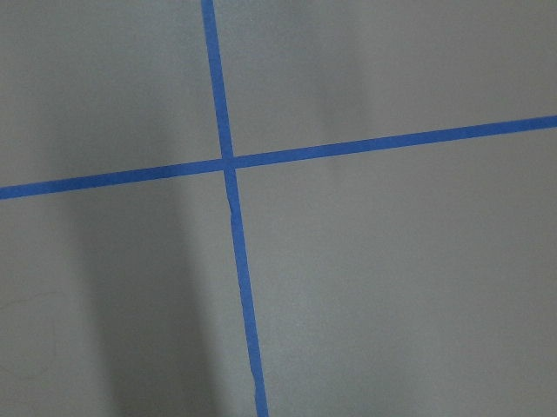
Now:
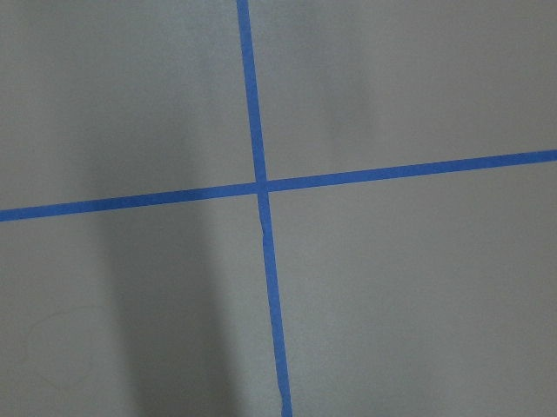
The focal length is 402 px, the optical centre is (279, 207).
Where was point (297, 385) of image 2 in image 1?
[270, 368]
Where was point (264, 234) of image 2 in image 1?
[232, 213]
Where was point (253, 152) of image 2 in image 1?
[219, 127]
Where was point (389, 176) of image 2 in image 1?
[361, 150]
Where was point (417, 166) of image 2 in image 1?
[390, 138]
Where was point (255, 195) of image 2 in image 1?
[221, 172]
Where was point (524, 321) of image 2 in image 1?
[503, 297]
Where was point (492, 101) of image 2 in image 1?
[468, 68]
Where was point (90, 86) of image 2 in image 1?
[45, 60]
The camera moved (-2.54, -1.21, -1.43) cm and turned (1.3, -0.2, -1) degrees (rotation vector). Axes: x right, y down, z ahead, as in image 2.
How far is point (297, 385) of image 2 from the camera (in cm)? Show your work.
Match in image 1: (270, 368)
Lens distortion: small
With the camera's turn undone = (270, 368) rotated by (-1.3, 0.2, 1) degrees = (268, 378)
Disparity in x = 268 - 297 = -29 px
Pixels from centre = 268 - 279 = -11 px
Depth = (focal length · move right - pixels from centre · move ahead) / disparity = (402 · (-2.54) - (-11) · (-1.43)) / (-29) = (-1021.08 - 15.73) / (-29) = -1036.81 / (-29) = 35.8 cm
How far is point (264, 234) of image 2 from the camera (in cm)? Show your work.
Match in image 1: (232, 213)
Lens distortion: small
With the camera's turn undone = (232, 213) rotated by (-1.3, 0.2, 1) degrees = (233, 221)
Disparity in x = 233 - 264 = -31 px
Pixels from centre = 233 - 279 = -46 px
Depth = (focal length · move right - pixels from centre · move ahead) / disparity = (402 · (-2.54) - (-46) · (-1.43)) / (-31) = (-1021.08 - 65.78) / (-31) = -1086.86 / (-31) = 35.1 cm
